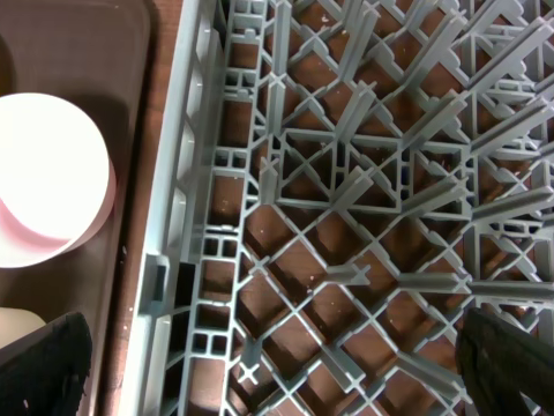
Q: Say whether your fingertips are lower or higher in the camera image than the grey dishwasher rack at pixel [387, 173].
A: Lower
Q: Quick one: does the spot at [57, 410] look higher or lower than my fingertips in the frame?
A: Lower
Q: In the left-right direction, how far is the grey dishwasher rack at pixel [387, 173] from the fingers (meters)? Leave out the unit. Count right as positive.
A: 0.09
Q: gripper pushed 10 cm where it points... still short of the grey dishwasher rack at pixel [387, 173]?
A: Yes
